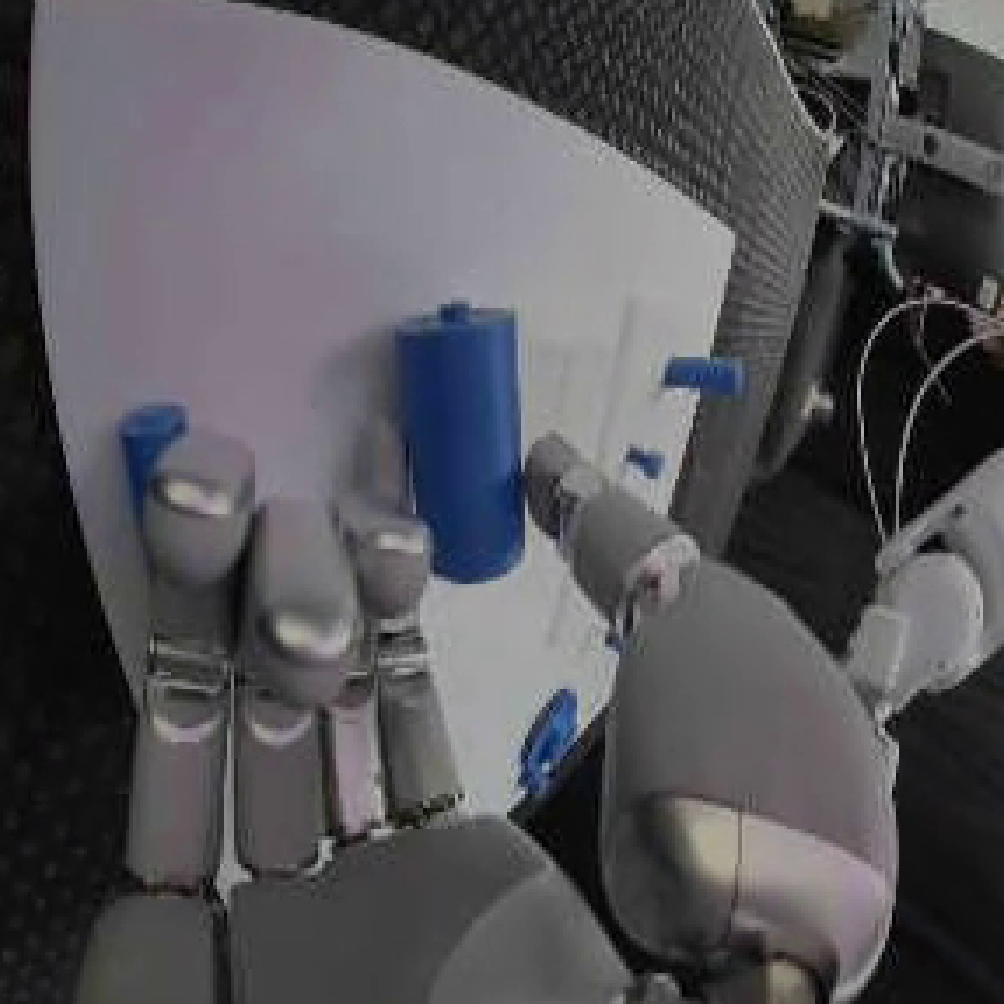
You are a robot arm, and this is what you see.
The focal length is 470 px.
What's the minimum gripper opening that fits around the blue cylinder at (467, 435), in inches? The breadth of the blue cylinder at (467, 435) is about 1.3 inches.
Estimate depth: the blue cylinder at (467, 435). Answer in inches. As far as I can tell, the blue cylinder at (467, 435) is 4.9 inches from the camera.
